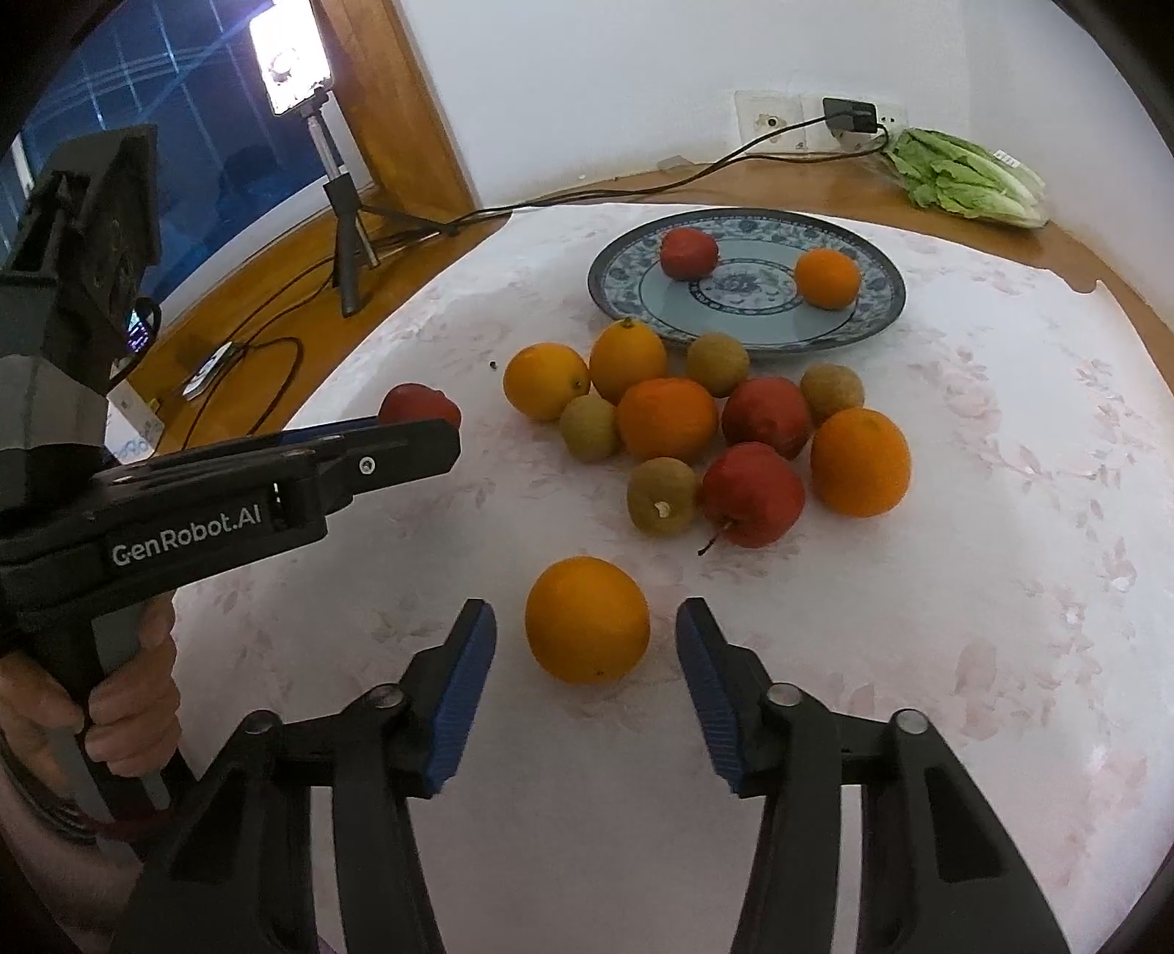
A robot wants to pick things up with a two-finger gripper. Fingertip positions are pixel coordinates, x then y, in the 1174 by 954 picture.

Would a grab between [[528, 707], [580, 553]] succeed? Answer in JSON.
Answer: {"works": true}

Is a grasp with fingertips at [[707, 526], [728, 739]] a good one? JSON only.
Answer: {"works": false, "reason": "misses"}

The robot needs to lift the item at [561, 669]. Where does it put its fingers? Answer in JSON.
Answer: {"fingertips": [[514, 685], [674, 580]]}

